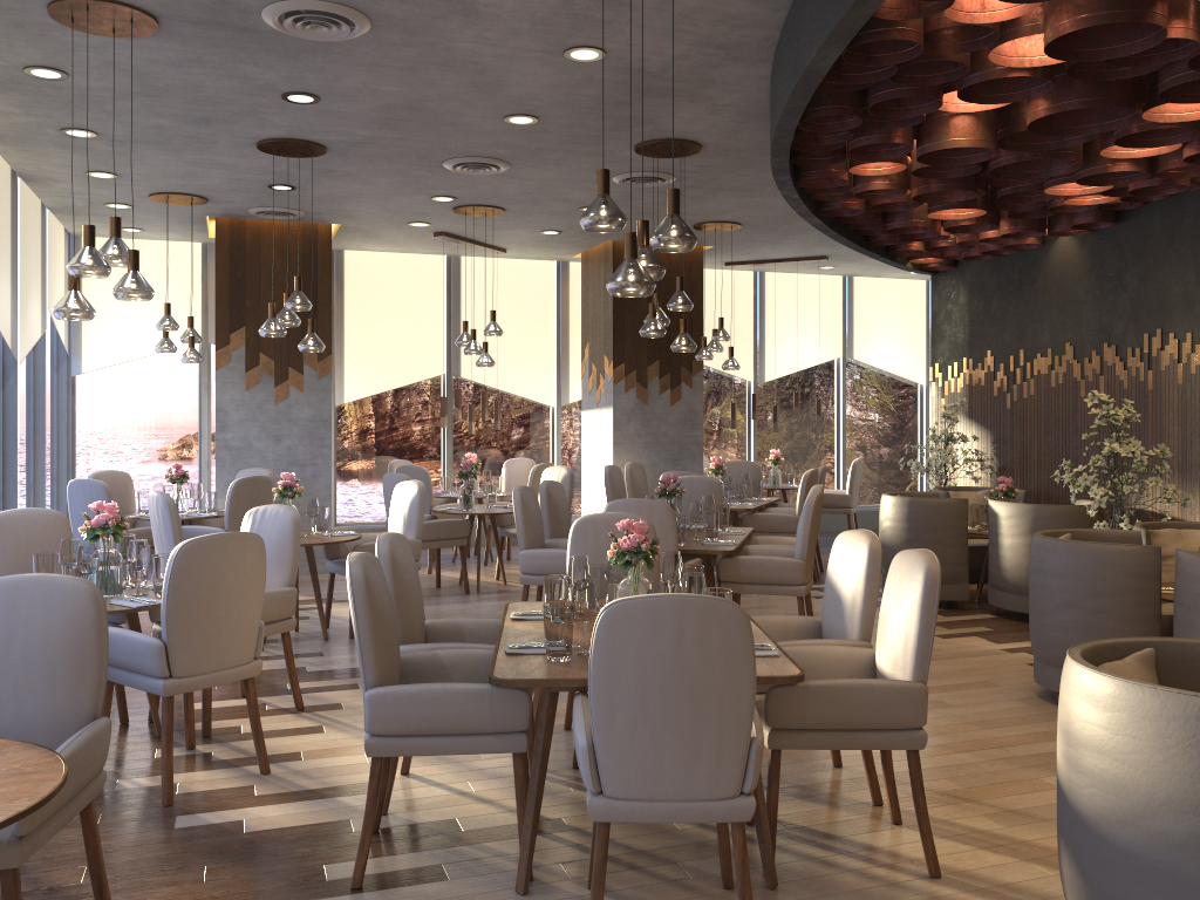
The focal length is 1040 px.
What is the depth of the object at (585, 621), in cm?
339.9
